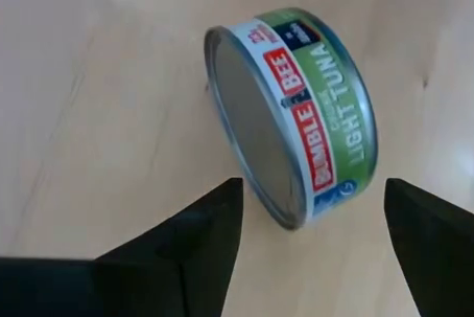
In this image, is the tin at <292, 99> less than 17 millimetres from the tips of the fingers?
[A] Yes [B] No
[B]

